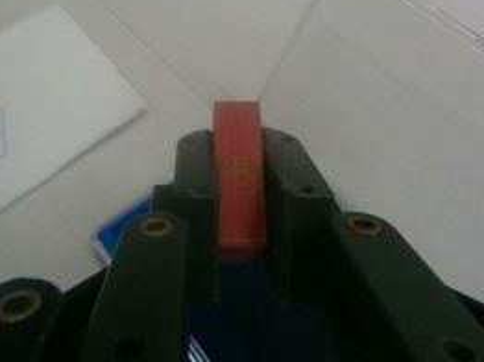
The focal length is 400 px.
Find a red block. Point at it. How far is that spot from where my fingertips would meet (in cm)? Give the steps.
Where the fingertips would meet: at (230, 163), depth ~ 11.2 cm
Red block: at (235, 115), depth ~ 10.1 cm
Forward = object depth - fingertip depth = 10.1 - 11.2 = -1.1 cm
Right of the fingertips ~ 0.0 cm
Down from the fingertips ~ -1.3 cm
Straight-line distance = sqrt(forward**2 + right**2 + down**2) = sqrt((-1.1)**2 + 0.0**2 + (-1.3)**2) = 1.7 cm
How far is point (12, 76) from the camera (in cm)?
22.1
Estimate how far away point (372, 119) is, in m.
0.206
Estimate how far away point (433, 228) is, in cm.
17.8
